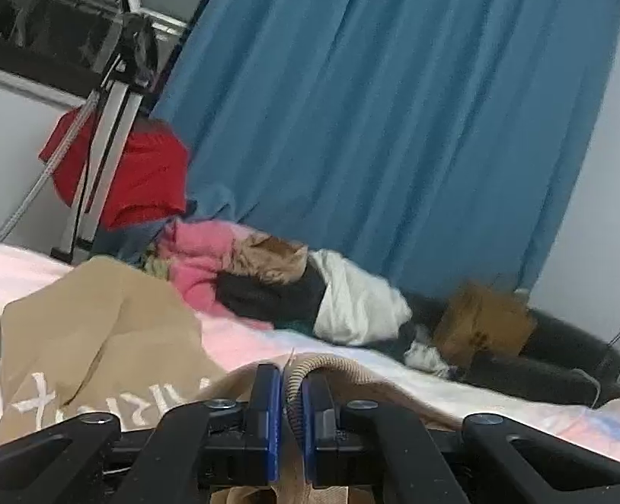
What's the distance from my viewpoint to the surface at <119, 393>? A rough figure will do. 0.4 m
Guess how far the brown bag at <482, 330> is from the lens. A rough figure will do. 2.0 m
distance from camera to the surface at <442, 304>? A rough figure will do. 2.2 m
